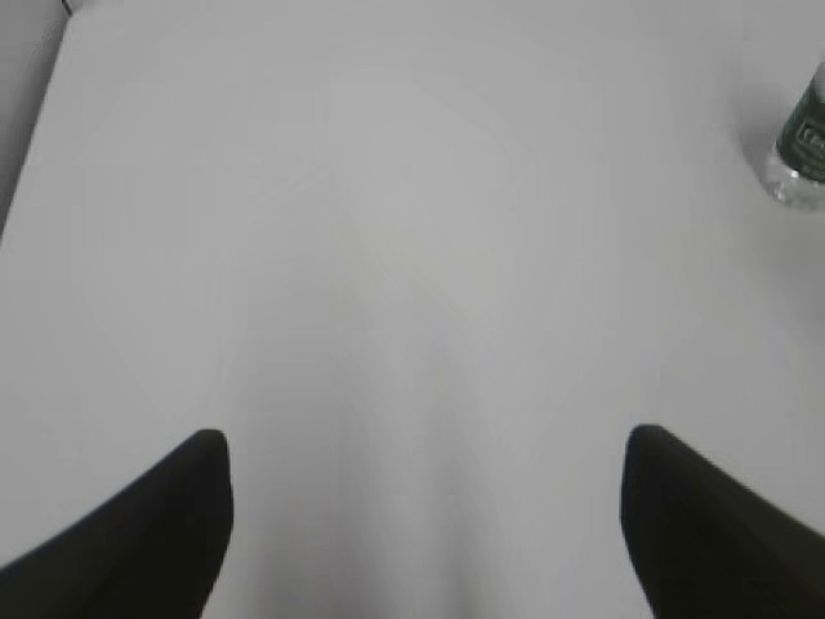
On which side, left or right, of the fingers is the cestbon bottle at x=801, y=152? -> right
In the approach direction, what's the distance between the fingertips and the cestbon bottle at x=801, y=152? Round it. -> 0.28 meters
